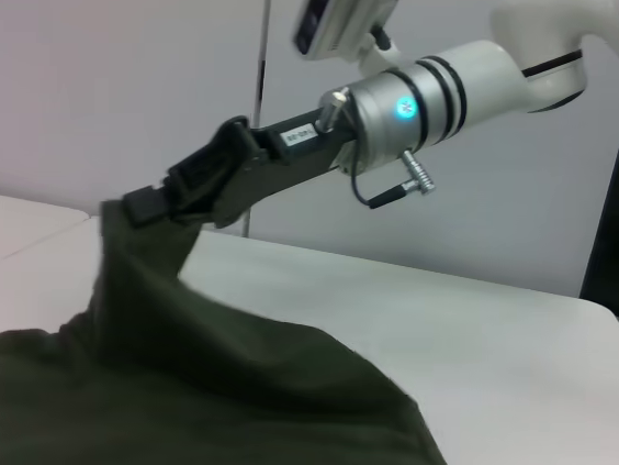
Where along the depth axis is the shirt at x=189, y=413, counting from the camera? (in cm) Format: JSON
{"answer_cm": 40}
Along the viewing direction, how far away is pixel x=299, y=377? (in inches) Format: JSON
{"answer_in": 17}
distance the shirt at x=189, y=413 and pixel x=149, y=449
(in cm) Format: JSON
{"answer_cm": 4}
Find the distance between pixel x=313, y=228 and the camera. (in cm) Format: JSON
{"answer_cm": 78}
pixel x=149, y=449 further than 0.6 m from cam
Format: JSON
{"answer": false}
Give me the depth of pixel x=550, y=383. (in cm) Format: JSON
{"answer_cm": 53}
